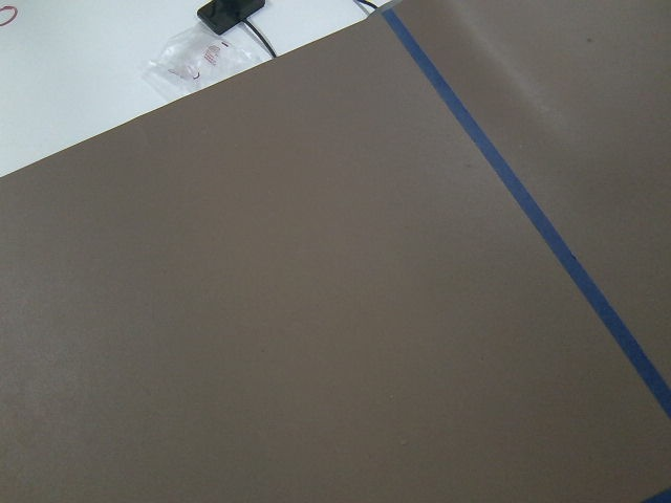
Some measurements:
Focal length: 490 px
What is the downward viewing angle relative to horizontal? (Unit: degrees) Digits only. 65
